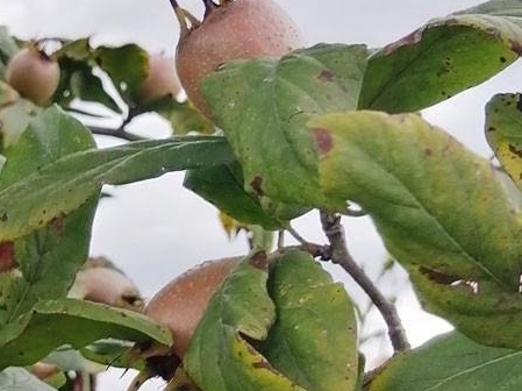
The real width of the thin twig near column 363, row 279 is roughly 0.004 m.
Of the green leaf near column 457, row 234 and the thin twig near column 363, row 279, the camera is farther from the thin twig.
